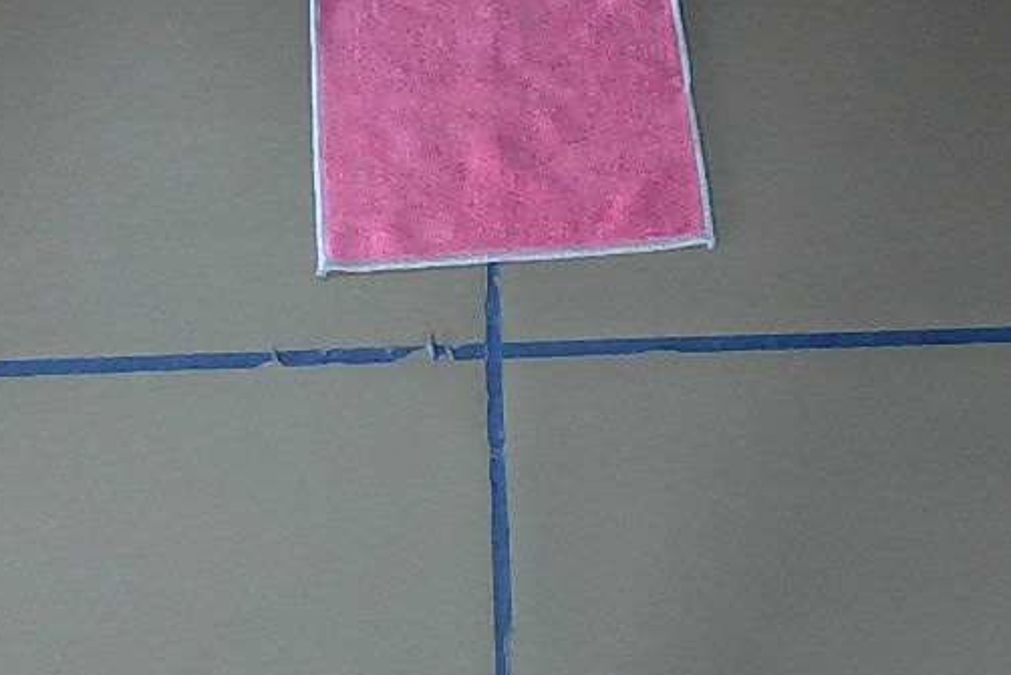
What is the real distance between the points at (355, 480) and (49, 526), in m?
0.172
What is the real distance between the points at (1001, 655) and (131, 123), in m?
0.612
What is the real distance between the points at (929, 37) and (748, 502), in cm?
33.9
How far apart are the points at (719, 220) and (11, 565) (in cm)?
45.7
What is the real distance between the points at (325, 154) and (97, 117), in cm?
14.7
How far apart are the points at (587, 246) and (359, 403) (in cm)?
16.7
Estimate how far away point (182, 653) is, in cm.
75.5
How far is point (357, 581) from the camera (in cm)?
77.6
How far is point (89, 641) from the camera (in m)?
0.756
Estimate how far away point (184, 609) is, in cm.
76.6
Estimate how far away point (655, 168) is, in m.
0.882
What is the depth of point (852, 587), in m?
0.785
